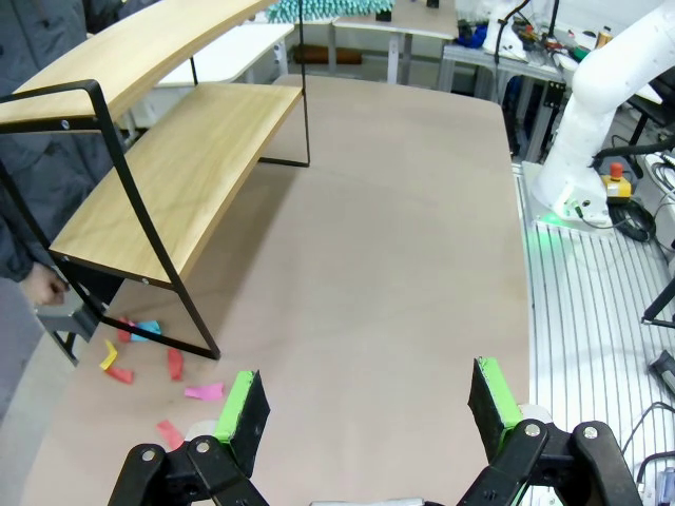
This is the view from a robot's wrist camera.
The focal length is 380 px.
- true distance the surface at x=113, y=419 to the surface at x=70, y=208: 38 cm.
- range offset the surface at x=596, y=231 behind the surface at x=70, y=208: 24 cm.
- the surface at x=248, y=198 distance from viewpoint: 64 cm.
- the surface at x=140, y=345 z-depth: 46 cm.
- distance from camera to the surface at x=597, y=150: 69 cm.
